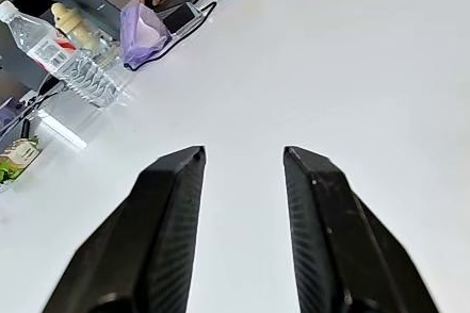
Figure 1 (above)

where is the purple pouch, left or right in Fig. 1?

left

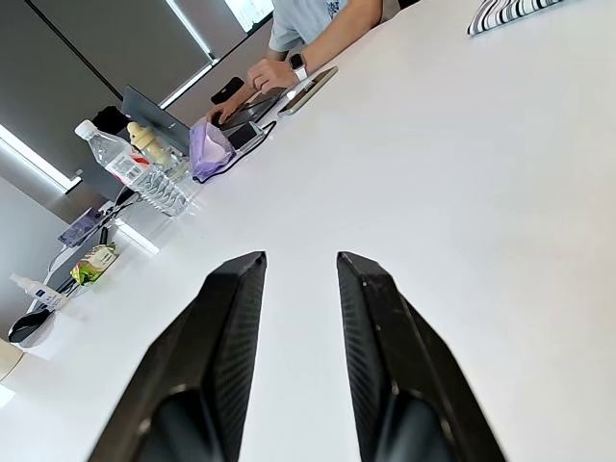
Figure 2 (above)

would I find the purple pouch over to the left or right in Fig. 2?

left

